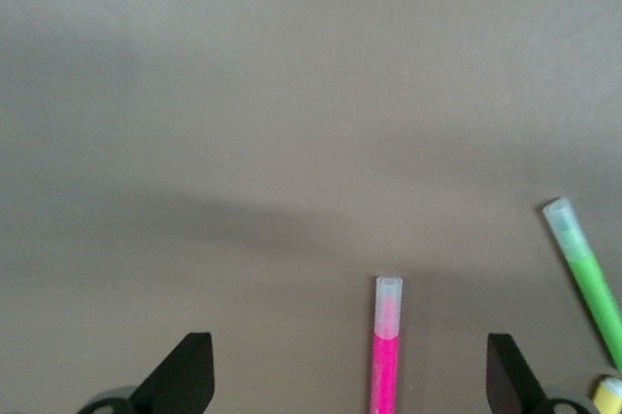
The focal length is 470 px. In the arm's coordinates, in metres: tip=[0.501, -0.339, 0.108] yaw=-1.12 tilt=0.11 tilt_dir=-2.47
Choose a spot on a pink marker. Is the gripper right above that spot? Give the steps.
Pink marker: pixel (389, 287)
Where the gripper would land: (358, 253)
Gap right in the picture ≈ 0.018 m
Gap up in the picture ≈ -0.020 m
Picture right, in the arm's axes = (cos(yaw), sin(yaw)) = (cos(-1.12), sin(-1.12)) = (0.436, -0.900)
Picture up, in the arm's axes = (-sin(yaw), cos(yaw)) = (0.900, 0.436)
Move = gap right × picture right + gap up × picture up = 0.018 × (0.436, -0.900) + (-0.020) × (0.900, 0.436) = (-0.010, -0.025) m
Target = tip + move = (0.501, -0.339) + (-0.010, -0.025) = (0.491, -0.364) m
Length of the move = √((-0.010)² + (-0.025)²) = 0.027 m
Lined up (within 0.02 m)? 0.027 ≥ 0.02, so no
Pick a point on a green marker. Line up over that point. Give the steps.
Green marker: pixel (570, 236)
Where the gripper would land: (358, 253)
Gap right in the picture ≈ 0.125 m
Gap up in the picture ≈ 0.010 m
Picture right, in the arm's axes = (cos(yaw), sin(yaw)) = (cos(-1.12), sin(-1.12)) = (0.436, -0.900)
Picture up, in the arm's axes = (-sin(yaw), cos(yaw)) = (0.900, 0.436)
Move = gap right × picture right + gap up × picture up = 0.125 × (0.436, -0.900) + 0.010 × (0.900, 0.436) = (0.064, -0.108) m
Target = tip + move = (0.501, -0.339) + (0.064, -0.108) = (0.565, -0.447) m
Length of the move = √(0.064² + (-0.108)²) = 0.126 m
Lined up before moving (within 0.02 m)? 0.126 ≥ 0.02, so no
